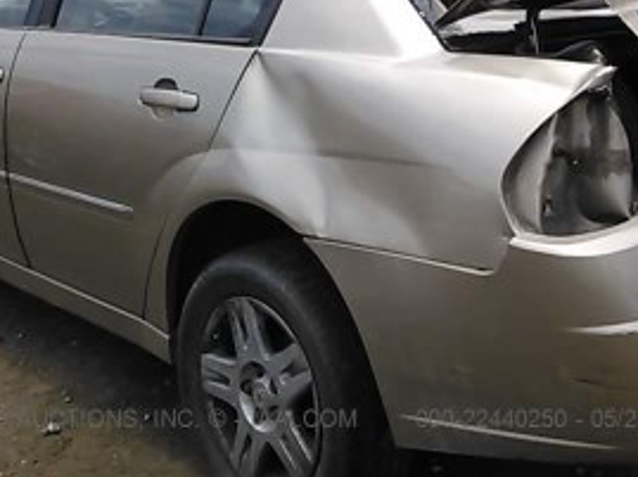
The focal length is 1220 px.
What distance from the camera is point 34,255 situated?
392 cm

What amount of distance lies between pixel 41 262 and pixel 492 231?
6.29ft

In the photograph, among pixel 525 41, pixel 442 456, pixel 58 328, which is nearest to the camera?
pixel 525 41

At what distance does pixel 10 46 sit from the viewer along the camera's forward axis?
3.87 meters

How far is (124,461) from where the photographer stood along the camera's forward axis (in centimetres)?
366

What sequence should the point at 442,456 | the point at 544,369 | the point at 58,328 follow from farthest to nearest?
1. the point at 58,328
2. the point at 442,456
3. the point at 544,369

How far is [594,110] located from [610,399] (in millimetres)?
579

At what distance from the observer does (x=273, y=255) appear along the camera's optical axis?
2.99 m

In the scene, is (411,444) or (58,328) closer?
(411,444)

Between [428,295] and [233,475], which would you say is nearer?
[428,295]

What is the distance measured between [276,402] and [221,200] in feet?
1.67

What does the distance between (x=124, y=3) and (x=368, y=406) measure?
4.71 ft

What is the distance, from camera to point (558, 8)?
2.88m

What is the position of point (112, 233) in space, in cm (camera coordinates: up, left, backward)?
(2, 58, -349)

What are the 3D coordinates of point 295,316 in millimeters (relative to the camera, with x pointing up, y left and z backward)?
(-180, 53, -2870)

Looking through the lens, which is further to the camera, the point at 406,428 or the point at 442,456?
the point at 442,456

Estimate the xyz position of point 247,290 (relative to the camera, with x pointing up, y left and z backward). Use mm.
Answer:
(-125, 171, -3009)

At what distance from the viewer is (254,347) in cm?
308

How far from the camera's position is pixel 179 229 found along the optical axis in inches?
126

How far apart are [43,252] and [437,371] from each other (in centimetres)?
168

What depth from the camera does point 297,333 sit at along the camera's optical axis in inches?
113

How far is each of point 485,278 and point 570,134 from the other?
0.34 meters

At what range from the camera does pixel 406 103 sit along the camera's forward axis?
2601 mm
